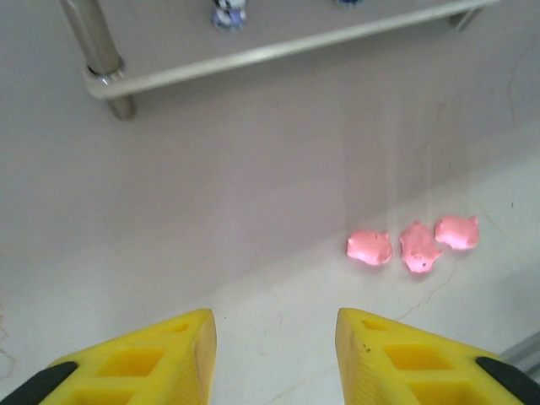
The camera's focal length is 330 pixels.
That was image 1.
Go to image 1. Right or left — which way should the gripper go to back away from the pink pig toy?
Left.

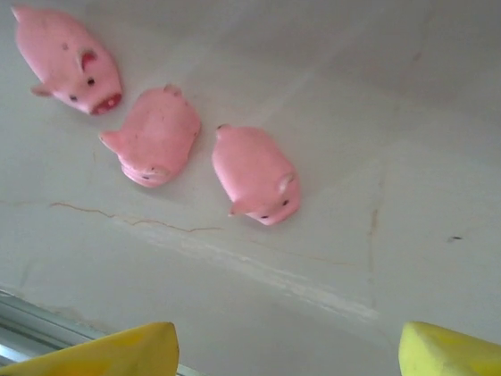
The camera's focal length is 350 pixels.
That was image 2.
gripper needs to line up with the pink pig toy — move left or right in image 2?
Left.

